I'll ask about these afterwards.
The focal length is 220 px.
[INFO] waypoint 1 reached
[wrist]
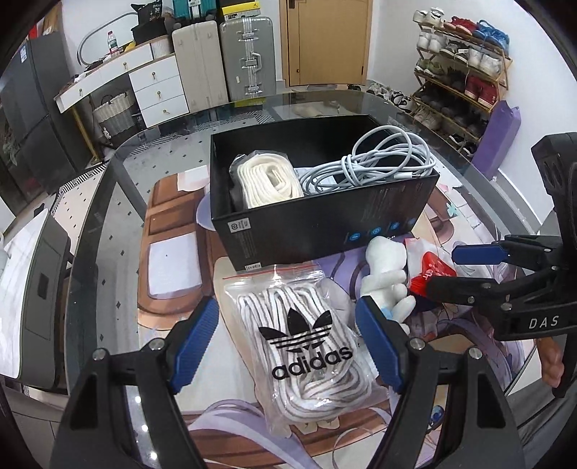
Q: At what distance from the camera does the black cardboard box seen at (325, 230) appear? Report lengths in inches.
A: 6.3 inches.
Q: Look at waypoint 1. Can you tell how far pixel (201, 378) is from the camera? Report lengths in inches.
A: 5.1 inches.
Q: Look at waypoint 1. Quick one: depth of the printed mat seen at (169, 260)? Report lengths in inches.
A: 7.5 inches.
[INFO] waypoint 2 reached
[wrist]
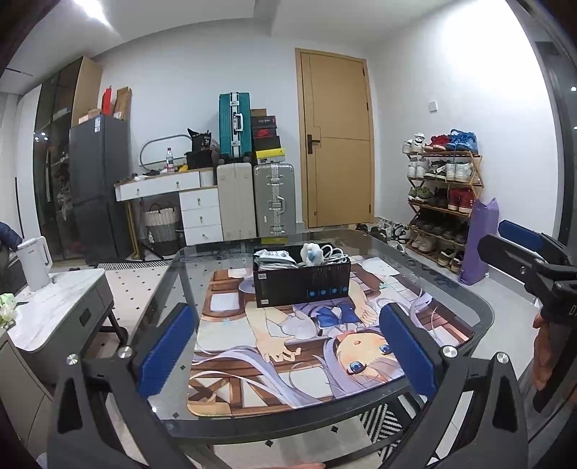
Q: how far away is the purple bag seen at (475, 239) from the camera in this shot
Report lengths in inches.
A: 40.4 inches.
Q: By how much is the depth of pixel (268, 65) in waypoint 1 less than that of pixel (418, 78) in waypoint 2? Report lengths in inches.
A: 11.0 inches.
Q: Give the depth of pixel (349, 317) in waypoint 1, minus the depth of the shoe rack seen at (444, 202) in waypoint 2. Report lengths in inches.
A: -45.8 inches.
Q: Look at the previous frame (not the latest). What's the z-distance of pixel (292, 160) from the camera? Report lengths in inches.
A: 9.2 inches.
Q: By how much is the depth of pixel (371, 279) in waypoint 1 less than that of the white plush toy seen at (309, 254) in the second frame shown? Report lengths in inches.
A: 8.7 inches.
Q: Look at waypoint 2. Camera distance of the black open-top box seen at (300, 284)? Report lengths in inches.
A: 15.0 inches.
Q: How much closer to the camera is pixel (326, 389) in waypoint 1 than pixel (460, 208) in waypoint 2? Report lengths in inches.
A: 41.6 inches.
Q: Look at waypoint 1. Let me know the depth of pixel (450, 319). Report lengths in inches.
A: 5.8 inches.
